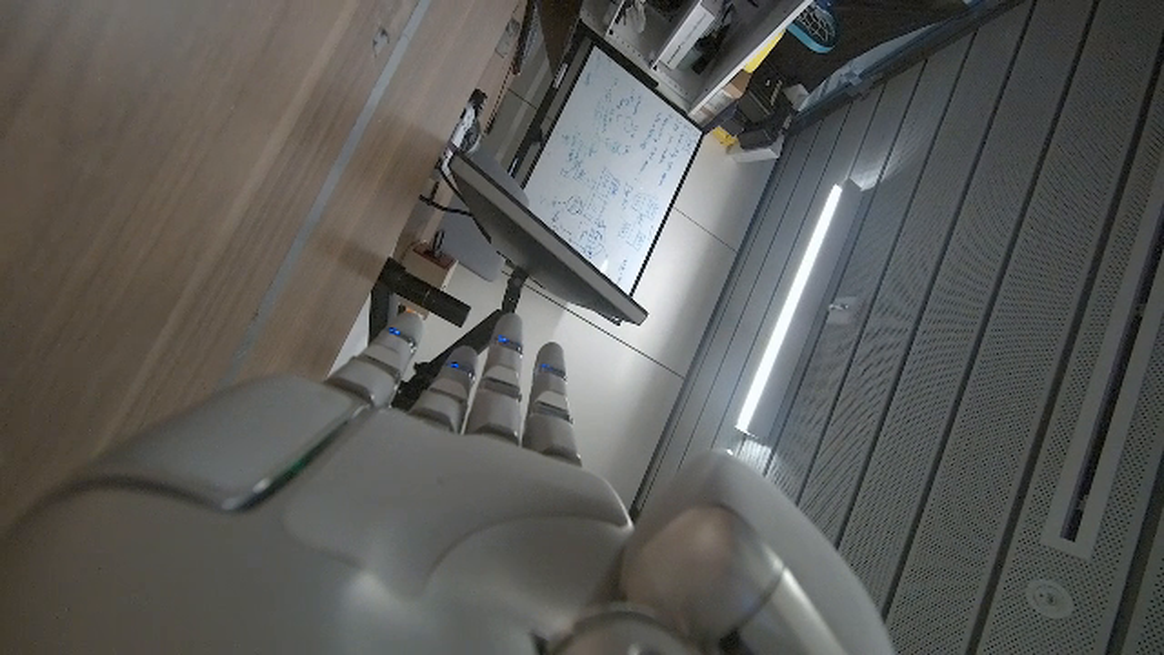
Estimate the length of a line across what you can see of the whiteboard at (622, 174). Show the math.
Physical size ≈ 75.7 cm
Opposite edges: (547, 138), (671, 199)
Size in the image = √((671 − 547)² + (199 − 138)²) = 138 px
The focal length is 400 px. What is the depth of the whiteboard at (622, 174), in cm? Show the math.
Depth = focal length × physical size / size in the image = 400 × 75.7 / 138 = 219.4 cm
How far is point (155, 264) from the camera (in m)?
0.17
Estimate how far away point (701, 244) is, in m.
2.65
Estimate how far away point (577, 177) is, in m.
2.14
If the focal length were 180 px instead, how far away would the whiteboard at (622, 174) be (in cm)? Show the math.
Depth = focal length × physical size / size in the image = 180 × 75.7 / 138 = 98.7 cm
